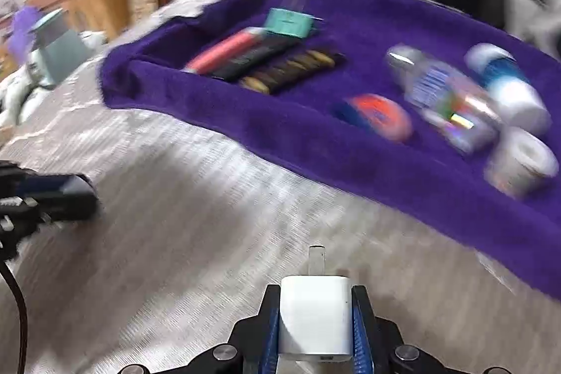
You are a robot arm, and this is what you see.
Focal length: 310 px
**What width must the gripper clear to close on the white charger plug located at (316, 318)? [cm]**
2.5

